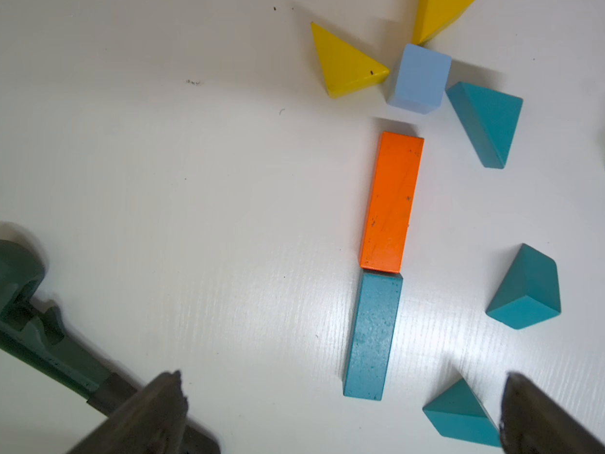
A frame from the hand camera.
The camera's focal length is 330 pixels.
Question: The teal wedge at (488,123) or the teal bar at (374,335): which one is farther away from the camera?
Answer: teal bar

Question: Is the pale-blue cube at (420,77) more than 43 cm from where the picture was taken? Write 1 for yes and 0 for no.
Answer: 0

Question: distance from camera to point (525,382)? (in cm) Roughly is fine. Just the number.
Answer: 8

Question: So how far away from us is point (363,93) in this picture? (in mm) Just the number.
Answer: 218

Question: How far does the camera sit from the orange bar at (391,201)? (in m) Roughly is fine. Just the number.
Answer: 0.22

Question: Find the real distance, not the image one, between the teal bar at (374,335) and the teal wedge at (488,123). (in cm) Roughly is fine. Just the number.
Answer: 15

